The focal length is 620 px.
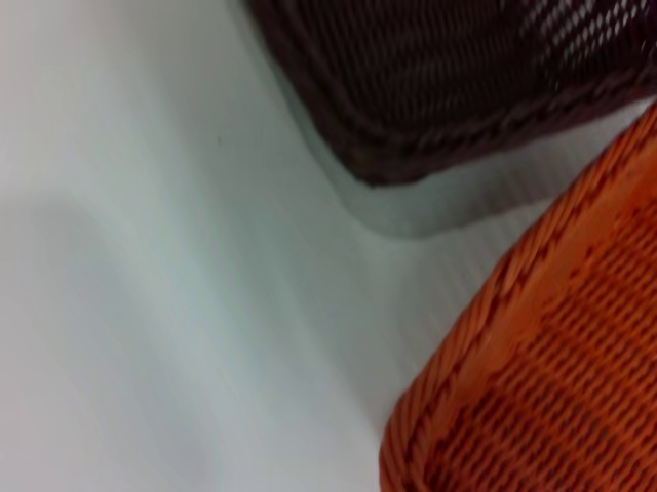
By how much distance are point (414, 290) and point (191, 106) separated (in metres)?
0.152

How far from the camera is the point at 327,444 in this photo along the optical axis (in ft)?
0.959

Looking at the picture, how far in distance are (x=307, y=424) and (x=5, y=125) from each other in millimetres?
209

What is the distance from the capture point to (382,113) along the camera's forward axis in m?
0.322

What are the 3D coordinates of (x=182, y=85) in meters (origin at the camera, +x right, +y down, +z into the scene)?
(-0.081, -0.086, 0.332)

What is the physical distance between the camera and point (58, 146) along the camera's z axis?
0.310m

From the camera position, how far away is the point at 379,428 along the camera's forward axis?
0.300 metres

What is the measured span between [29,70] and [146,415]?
0.186 metres

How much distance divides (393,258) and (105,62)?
184 millimetres

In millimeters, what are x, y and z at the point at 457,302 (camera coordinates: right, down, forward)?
(64, 29, 326)

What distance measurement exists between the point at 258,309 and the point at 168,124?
0.108 m

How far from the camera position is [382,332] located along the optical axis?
12.30 inches

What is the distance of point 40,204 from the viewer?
29.8 cm

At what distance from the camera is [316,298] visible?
0.309 metres

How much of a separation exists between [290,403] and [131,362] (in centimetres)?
7.5

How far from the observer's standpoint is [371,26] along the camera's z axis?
333 millimetres

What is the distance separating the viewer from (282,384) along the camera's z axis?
0.295 meters

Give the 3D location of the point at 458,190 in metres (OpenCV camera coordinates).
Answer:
(0.068, -0.032, 0.344)
